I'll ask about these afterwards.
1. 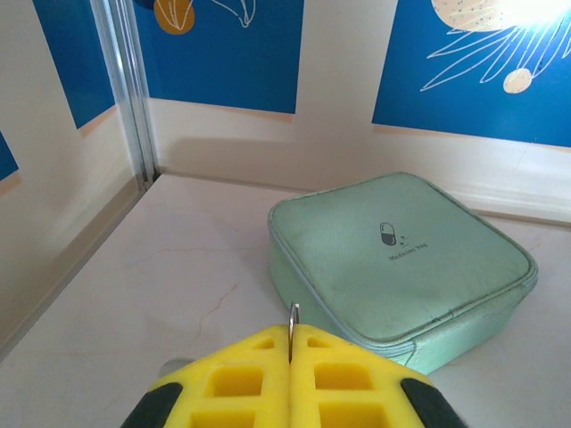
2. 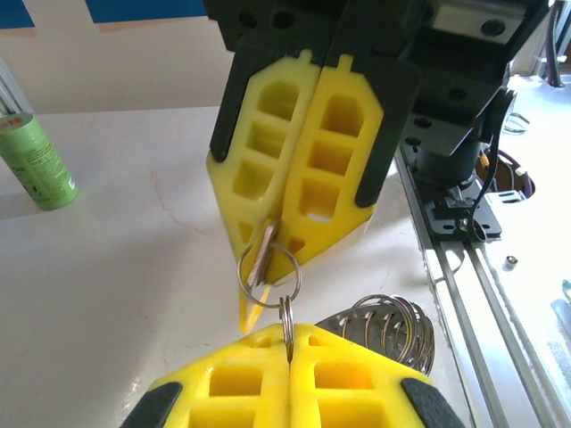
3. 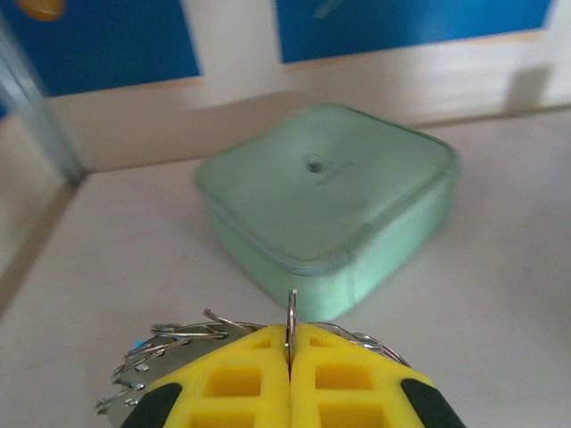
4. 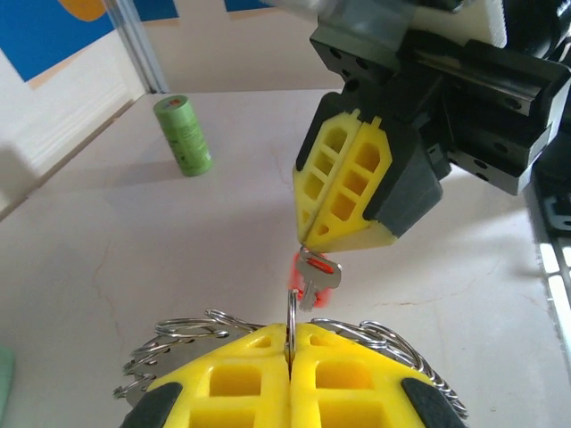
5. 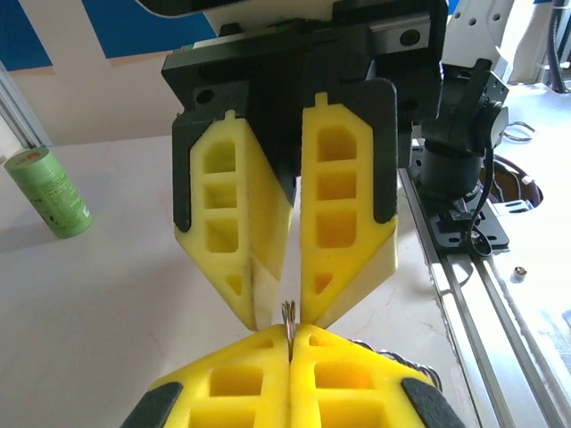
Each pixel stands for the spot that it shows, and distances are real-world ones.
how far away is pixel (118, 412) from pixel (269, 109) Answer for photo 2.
Roughly 258 mm in a straight line.

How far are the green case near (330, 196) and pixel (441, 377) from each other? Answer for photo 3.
Looks like 192 mm.

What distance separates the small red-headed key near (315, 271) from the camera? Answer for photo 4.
173 mm from the camera.

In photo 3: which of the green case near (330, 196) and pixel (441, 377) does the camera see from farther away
I'd go with the green case near (330, 196).

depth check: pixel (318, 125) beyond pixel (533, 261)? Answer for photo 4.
No.

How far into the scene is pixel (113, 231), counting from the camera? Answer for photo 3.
Roughly 493 mm.

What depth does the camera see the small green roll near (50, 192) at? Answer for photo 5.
410 mm from the camera.

